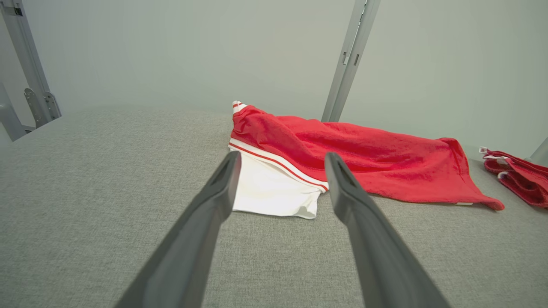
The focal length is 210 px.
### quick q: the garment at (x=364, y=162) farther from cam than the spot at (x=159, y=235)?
yep

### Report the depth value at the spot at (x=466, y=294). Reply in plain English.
Close to 19.1 centimeters.

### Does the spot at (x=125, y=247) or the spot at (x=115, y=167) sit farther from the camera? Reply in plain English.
The spot at (x=115, y=167) is the farther one.

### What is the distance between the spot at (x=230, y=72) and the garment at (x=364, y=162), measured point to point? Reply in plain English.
Best guess: 54.0 centimeters.

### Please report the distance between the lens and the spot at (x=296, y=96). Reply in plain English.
It's 74.4 centimeters away.

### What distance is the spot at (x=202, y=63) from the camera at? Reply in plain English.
Estimated at 67.2 centimeters.

